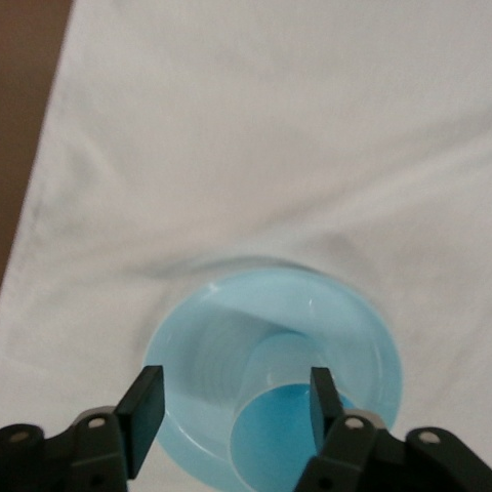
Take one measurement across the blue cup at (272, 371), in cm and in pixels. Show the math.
Real span: about 18.5 cm
Edges: (161, 444), (371, 307)
Span in the image = sqrt((371 - 161)^2 + (444 - 307)^2) = 251 px
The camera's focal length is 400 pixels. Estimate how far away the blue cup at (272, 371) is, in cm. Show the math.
Depth = focal length * real span / span in the image = 400 * 18.5 / 251 = 29.5 cm
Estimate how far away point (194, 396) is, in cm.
28.7
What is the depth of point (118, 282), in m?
0.27
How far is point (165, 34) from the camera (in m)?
0.23
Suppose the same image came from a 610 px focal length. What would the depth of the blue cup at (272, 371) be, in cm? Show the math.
Depth = focal length * real span / span in the image = 610 * 18.5 / 251 = 45.0 cm
